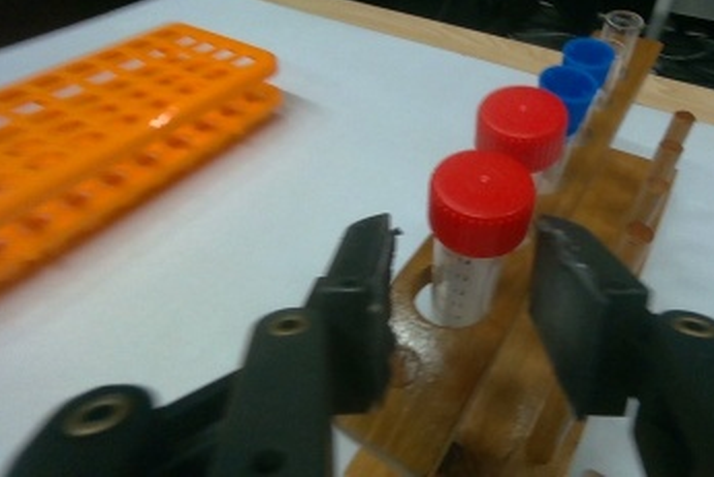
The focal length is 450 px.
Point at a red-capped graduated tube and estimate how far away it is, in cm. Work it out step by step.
Position in the image: (481, 205)
Endpoints: (434, 238), (521, 241)
Span in the image = √((521 − 434)² + (241 − 238)²) = 87 px
True span ≈ 1.4 cm
Distance = focal length × true span / span in the image = 450 × 1.4 / 87 = 7.2 cm
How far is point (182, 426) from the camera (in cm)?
6.2
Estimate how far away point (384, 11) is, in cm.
54.6
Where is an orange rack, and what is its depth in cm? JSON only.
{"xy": [108, 124], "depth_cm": 26.0}
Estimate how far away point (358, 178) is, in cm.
29.4
